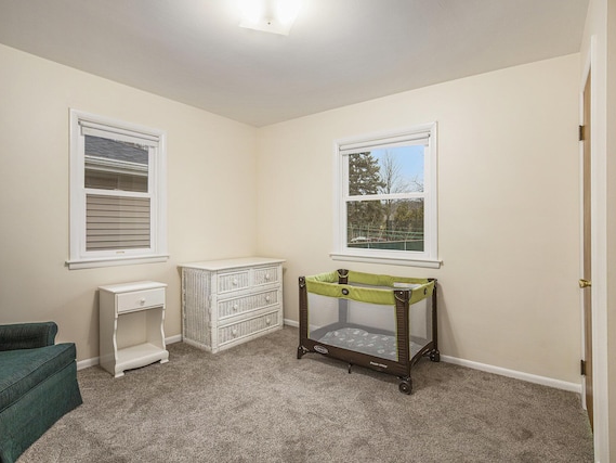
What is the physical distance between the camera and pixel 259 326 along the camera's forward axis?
373cm

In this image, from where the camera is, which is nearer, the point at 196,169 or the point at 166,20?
the point at 166,20

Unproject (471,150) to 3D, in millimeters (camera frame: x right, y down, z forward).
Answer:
(1409, -700, 2930)

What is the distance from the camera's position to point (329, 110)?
150 inches

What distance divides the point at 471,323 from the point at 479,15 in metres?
2.32

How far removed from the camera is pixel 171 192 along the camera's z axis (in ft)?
11.7

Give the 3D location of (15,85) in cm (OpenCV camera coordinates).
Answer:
(-220, -110, 255)

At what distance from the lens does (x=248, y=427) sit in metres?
2.05

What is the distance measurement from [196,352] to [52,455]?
4.99 feet

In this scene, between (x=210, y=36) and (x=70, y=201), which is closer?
(x=210, y=36)

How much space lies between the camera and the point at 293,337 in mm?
3705

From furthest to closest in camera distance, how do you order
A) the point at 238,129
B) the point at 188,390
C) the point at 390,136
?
the point at 238,129 > the point at 390,136 > the point at 188,390

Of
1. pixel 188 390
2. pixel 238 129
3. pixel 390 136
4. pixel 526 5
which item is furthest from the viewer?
pixel 238 129

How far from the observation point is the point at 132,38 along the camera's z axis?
2352mm

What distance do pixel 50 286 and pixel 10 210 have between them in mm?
646

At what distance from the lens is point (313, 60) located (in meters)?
2.66

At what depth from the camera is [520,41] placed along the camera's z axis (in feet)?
7.77

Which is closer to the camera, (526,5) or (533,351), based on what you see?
(526,5)

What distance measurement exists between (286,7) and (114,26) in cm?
117

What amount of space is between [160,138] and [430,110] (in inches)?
105

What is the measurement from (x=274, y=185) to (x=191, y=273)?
153cm

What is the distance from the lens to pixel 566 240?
2.54 metres

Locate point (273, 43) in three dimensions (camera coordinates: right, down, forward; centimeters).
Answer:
(-25, -134, 243)
